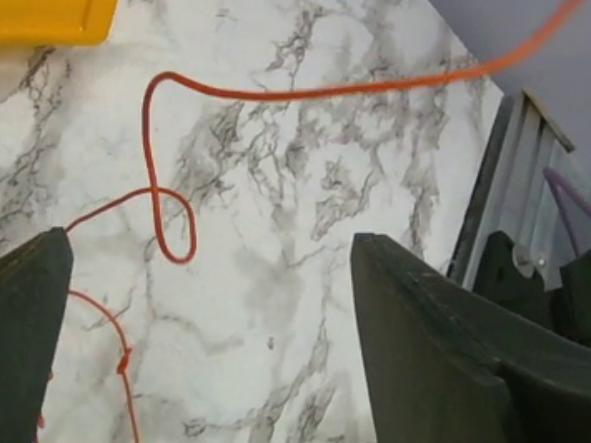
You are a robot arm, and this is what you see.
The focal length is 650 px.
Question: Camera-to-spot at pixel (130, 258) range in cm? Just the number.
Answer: 33.3

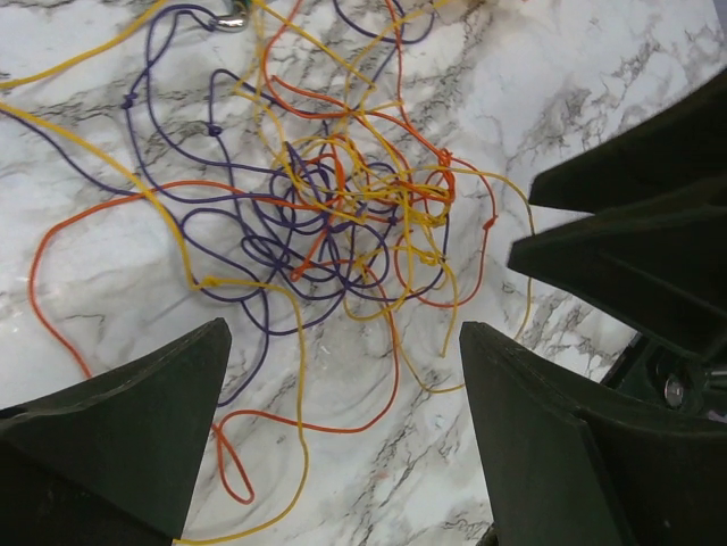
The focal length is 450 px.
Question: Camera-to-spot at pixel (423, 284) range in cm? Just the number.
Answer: 28.3

